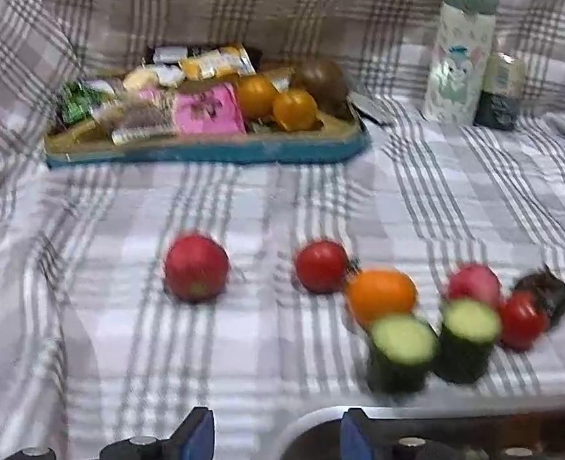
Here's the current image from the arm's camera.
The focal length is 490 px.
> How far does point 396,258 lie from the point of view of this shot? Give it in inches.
approx. 13.3 inches
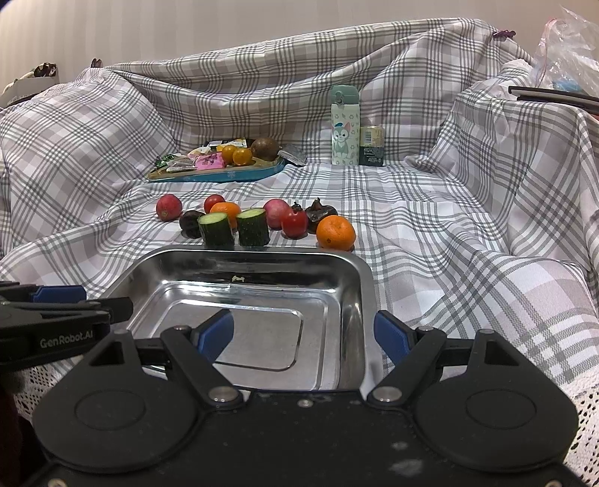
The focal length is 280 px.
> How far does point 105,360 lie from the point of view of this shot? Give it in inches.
approx. 2.5 inches
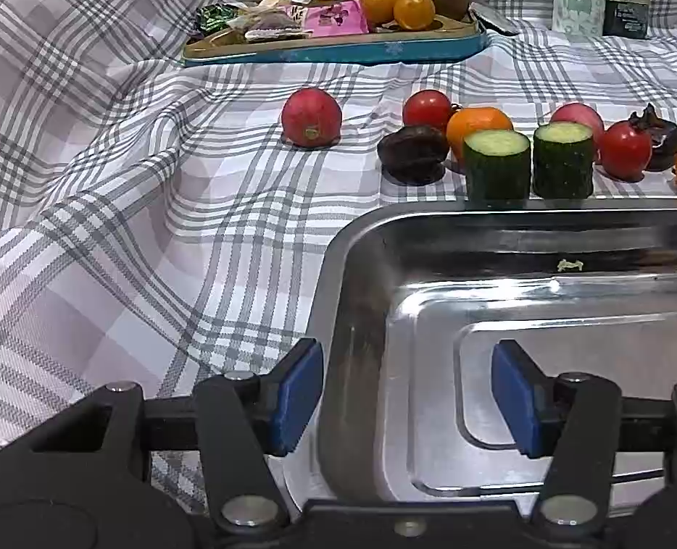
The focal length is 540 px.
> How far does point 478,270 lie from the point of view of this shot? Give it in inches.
approx. 10.6 inches
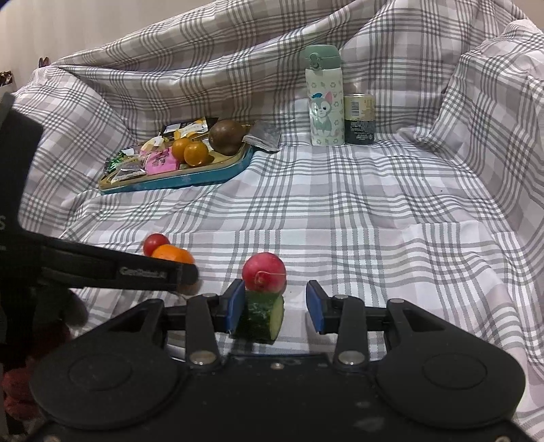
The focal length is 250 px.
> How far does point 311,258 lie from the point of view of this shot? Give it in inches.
approx. 9.2 inches
